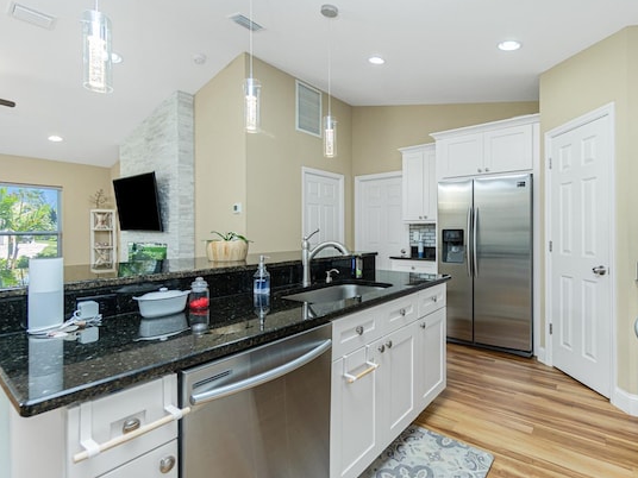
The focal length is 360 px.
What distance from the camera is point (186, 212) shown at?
15.2 ft

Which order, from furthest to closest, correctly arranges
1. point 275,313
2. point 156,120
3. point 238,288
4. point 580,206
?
point 156,120 → point 580,206 → point 238,288 → point 275,313

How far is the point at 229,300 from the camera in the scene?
5.99ft

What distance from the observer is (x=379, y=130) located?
5.15 metres

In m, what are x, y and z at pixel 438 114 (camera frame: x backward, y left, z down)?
(-4.67, -1.59, -1.64)

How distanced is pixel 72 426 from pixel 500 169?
379 cm

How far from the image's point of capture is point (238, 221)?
4038 mm

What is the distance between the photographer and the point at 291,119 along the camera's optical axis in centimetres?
435

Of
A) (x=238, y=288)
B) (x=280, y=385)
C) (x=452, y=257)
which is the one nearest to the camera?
(x=280, y=385)

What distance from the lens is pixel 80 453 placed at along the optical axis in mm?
834

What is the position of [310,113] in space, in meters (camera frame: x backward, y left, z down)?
(-4.60, 0.10, -1.59)

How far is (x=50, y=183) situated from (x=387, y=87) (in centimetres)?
583

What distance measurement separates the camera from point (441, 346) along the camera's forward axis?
246 centimetres

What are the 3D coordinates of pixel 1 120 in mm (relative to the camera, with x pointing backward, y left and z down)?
(-5146, 4231, -1590)

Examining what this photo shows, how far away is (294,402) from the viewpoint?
1333 mm

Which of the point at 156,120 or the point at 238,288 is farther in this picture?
the point at 156,120

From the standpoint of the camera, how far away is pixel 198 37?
3714 millimetres

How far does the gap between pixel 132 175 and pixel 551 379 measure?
5.59 meters

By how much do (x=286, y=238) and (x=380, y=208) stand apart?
1567 millimetres

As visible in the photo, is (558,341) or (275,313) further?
(558,341)

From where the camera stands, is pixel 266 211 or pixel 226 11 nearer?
pixel 226 11

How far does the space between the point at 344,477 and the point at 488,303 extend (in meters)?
2.58

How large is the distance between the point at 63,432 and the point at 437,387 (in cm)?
217
